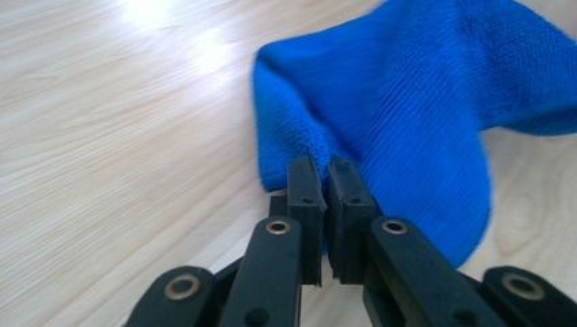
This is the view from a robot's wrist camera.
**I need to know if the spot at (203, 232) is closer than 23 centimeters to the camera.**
yes

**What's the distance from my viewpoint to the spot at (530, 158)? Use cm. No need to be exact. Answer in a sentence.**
From the lens, the spot at (530, 158) is about 18 centimeters away.

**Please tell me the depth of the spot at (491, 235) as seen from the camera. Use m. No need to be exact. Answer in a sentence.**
The range from the camera to the spot at (491, 235) is 0.15 meters.

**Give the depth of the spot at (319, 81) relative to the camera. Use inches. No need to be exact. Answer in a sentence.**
The spot at (319, 81) appears at a camera distance of 7 inches.

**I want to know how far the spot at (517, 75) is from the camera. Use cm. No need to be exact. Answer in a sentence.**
The z-distance from the camera to the spot at (517, 75) is 14 centimeters.

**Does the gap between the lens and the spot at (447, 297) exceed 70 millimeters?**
no

